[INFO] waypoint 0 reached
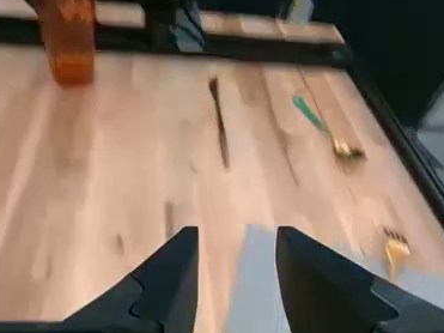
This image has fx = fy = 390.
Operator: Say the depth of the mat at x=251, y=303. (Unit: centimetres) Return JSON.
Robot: {"estimate_cm": 39.5}
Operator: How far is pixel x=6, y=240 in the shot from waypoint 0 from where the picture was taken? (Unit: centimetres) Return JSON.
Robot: {"estimate_cm": 38.9}
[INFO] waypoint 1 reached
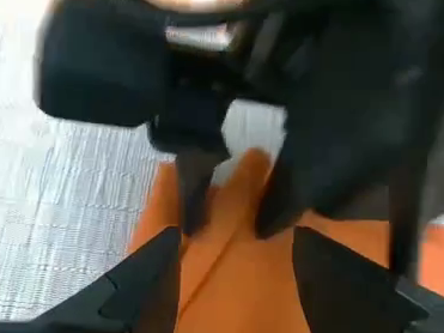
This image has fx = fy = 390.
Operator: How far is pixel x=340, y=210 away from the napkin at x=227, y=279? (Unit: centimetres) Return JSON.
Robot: {"estimate_cm": 9.2}
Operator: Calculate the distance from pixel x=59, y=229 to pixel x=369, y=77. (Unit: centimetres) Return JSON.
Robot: {"estimate_cm": 17.5}
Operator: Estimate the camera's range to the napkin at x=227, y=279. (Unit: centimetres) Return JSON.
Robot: {"estimate_cm": 20.1}
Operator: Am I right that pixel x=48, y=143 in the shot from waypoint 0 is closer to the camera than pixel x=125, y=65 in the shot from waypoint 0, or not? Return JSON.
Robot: {"estimate": true}
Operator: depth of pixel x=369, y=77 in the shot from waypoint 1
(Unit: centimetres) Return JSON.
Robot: {"estimate_cm": 10.0}
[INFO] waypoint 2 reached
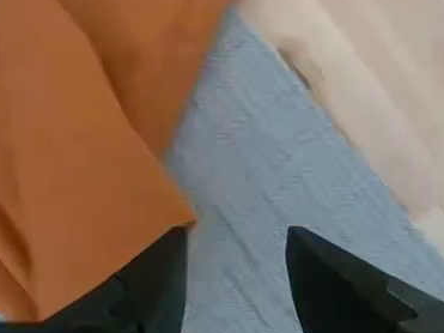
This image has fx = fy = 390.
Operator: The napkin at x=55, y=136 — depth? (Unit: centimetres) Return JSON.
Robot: {"estimate_cm": 16.0}
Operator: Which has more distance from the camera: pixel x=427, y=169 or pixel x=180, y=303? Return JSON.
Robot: {"estimate": "pixel x=427, y=169"}
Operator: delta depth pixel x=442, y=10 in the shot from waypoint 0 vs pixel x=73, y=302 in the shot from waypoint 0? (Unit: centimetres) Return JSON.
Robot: {"estimate_cm": 123.2}
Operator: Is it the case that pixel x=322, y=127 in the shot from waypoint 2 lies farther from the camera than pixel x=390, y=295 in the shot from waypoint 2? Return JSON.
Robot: {"estimate": true}
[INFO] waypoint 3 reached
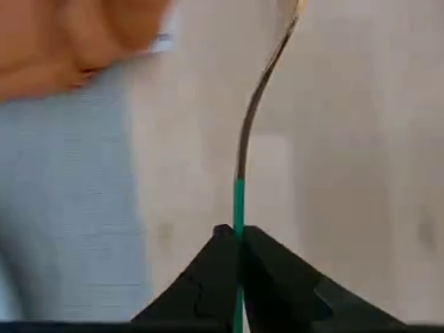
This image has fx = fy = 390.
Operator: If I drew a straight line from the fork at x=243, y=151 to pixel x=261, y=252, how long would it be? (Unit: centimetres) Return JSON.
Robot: {"estimate_cm": 11.8}
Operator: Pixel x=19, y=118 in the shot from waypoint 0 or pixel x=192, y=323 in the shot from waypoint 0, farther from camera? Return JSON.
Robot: {"estimate": "pixel x=19, y=118 in the shot from waypoint 0"}
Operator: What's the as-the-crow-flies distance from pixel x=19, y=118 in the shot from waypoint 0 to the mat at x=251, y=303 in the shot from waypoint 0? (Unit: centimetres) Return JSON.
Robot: {"estimate_cm": 39.1}
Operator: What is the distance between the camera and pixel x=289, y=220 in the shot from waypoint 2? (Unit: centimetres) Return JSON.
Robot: {"estimate_cm": 17.0}
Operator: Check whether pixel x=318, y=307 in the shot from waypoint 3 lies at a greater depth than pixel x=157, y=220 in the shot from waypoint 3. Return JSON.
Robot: {"estimate": false}
